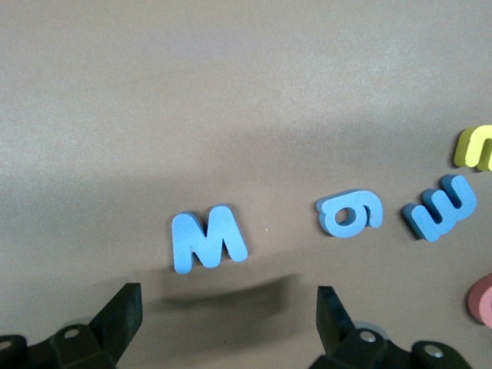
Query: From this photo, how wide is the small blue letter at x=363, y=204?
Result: Approximately 24mm.
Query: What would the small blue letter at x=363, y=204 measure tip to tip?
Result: I'd guess 35mm.
